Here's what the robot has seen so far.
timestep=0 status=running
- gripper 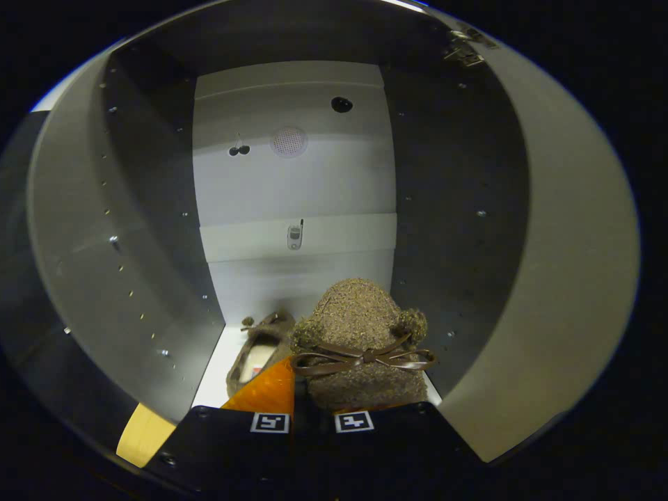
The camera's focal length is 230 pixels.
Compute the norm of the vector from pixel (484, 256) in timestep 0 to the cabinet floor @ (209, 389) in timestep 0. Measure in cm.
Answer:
Best guess: 39.3 centimetres.
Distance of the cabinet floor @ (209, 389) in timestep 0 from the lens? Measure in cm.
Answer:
Estimated at 23.5 centimetres.
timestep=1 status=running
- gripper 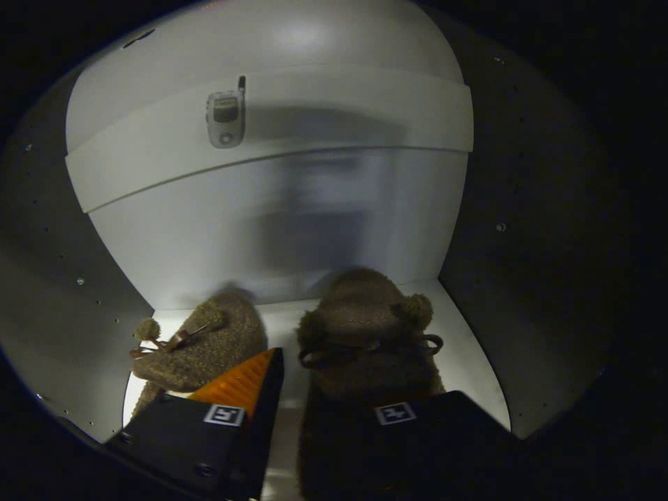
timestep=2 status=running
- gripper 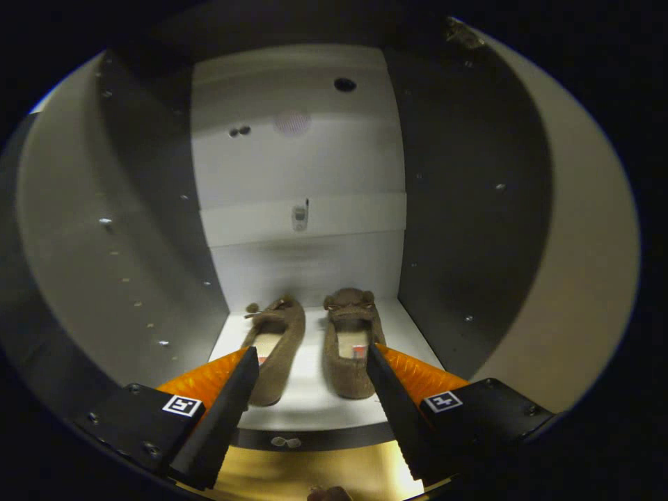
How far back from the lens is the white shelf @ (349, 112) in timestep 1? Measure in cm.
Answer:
11.5 centimetres or so.
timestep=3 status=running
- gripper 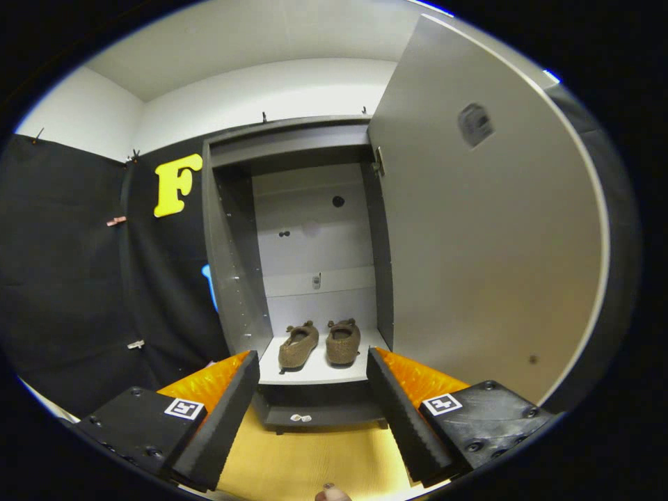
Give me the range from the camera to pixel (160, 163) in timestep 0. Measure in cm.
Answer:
Roughly 22.5 centimetres.
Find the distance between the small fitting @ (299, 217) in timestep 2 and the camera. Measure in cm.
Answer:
The small fitting @ (299, 217) in timestep 2 sits about 36.0 centimetres away.
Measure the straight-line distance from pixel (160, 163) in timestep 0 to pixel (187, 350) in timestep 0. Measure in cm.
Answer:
I get 31.1 centimetres.
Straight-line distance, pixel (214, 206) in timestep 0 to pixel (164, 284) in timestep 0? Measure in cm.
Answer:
17.8 centimetres or so.
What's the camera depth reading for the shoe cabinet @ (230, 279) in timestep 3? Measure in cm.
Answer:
Looks like 44.6 centimetres.
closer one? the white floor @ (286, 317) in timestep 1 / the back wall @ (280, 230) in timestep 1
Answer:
The back wall, I think.
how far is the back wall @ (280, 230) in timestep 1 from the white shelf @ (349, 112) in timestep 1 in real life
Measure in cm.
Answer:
Looks like 11.0 centimetres.
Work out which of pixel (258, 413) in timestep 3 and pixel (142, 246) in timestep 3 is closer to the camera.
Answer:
Pixel (258, 413) in timestep 3.
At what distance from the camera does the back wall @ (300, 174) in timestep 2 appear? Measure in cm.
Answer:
Roughly 33.3 centimetres.
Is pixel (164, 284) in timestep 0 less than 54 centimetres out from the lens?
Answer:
Yes.
